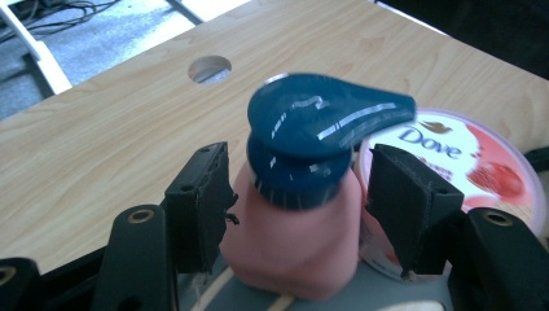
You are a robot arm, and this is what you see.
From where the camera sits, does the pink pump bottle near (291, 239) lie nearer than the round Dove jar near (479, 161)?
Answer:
Yes.
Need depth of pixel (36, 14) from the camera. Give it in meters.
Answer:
The depth is 1.480 m.
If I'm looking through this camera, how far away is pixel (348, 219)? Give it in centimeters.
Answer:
That's 11.8 cm.
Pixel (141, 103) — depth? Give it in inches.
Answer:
Roughly 11.5 in.
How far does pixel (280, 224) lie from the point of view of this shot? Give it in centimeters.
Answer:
It's about 11.7 cm away.
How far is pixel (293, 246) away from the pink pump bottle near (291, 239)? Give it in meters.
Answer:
Best guess: 0.004 m.
